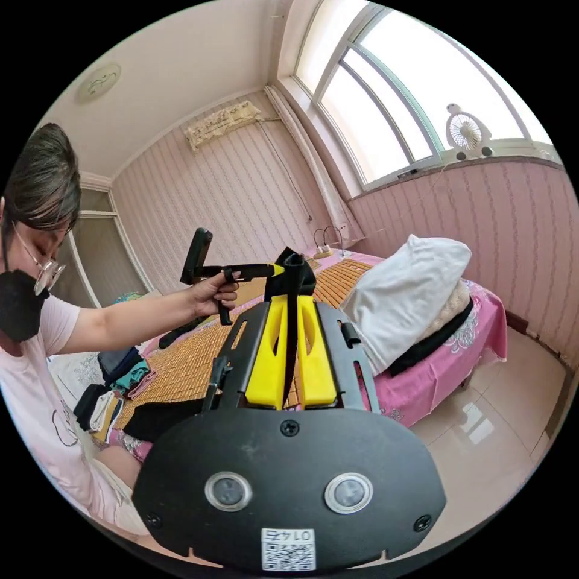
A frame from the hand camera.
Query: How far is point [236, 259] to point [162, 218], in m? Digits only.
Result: 0.966
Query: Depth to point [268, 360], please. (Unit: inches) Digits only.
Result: 2.9
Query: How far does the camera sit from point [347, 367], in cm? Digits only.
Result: 6.8
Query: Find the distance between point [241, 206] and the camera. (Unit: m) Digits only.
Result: 1.499
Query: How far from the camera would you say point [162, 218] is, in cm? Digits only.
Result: 141.4
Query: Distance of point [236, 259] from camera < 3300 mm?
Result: Yep.
